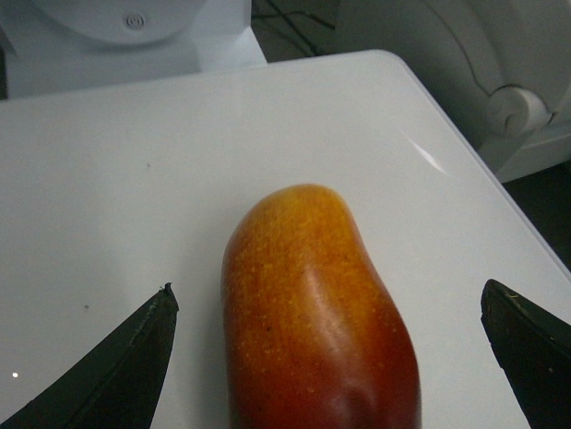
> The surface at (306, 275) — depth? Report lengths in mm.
Looks like 114 mm.
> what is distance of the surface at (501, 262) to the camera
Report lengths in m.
0.190 m, roughly.
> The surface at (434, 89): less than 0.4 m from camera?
yes
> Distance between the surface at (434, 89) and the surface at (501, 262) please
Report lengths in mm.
Approximately 124 mm.
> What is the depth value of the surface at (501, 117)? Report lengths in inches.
Somewhere near 8.6 in.
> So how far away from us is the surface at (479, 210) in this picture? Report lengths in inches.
Roughly 8.0 in.
